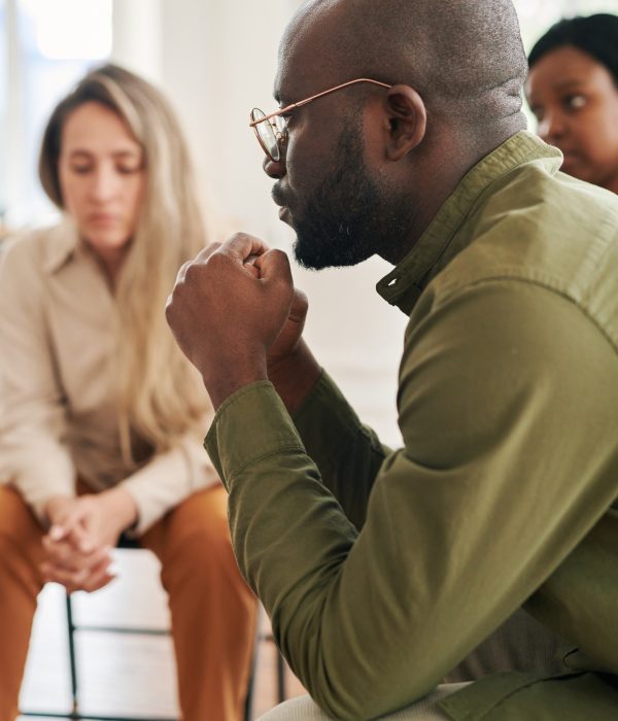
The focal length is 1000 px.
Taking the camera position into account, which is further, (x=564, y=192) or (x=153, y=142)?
(x=153, y=142)

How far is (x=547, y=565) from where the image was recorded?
77 centimetres

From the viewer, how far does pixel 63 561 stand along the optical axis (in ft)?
5.71

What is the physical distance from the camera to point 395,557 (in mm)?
750

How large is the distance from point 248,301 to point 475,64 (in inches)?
12.3

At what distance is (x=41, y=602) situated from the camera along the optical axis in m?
2.69

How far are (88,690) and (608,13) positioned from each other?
1.72 meters

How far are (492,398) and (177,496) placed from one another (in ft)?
3.96

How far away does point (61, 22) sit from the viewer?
12.4 ft

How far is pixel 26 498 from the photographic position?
6.14 ft

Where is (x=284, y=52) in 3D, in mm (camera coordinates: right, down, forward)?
(-25, -314, 1020)

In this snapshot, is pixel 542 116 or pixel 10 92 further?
pixel 10 92

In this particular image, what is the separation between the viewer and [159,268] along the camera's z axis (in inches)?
78.7

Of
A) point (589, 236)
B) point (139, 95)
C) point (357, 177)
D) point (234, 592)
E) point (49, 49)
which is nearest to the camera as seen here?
point (589, 236)

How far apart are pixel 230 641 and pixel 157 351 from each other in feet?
1.88

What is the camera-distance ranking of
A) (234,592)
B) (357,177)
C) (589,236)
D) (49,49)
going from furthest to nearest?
(49,49) > (234,592) > (357,177) > (589,236)

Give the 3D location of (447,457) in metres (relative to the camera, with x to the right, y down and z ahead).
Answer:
(0.10, 0.07, 0.74)

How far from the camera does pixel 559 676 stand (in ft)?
2.82

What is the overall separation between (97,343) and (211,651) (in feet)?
2.18

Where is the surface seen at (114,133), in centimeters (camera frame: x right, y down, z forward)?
(-39, -46, 203)

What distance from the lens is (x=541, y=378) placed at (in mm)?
717

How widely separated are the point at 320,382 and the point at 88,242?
1.05 meters

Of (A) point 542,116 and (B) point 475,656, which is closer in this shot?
(B) point 475,656
